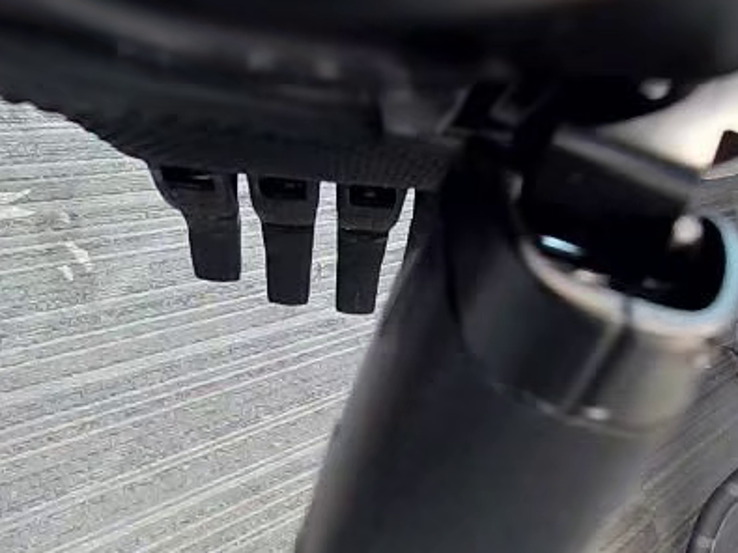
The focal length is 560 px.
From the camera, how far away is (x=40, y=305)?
59.0 centimetres

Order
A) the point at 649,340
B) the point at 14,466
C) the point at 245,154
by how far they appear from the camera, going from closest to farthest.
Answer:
the point at 649,340 → the point at 245,154 → the point at 14,466

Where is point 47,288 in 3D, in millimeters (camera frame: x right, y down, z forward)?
(-335, 13, 597)

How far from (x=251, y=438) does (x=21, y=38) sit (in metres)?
0.655

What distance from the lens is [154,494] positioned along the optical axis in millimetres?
597

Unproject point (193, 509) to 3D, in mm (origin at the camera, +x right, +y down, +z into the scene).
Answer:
(-194, 256, 611)

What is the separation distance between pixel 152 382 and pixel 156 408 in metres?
0.029

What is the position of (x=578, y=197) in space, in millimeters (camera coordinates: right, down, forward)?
(22, -8, 61)

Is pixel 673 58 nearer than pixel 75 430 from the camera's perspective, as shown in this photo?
Yes

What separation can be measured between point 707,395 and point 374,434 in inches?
54.13

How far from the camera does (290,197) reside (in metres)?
0.133

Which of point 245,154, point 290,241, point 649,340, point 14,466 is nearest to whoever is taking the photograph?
point 649,340

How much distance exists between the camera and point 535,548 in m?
0.060

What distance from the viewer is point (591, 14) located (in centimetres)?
4.7

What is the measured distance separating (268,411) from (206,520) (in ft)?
0.447

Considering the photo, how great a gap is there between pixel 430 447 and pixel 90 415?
2.030ft

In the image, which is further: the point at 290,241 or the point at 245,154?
the point at 290,241

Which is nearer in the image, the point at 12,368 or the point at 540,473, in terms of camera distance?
the point at 540,473

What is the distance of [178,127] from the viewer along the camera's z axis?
2.72 inches

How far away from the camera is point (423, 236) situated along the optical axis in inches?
2.60

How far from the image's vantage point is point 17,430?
55.4cm

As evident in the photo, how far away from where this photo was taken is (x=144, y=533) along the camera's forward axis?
58.4 cm
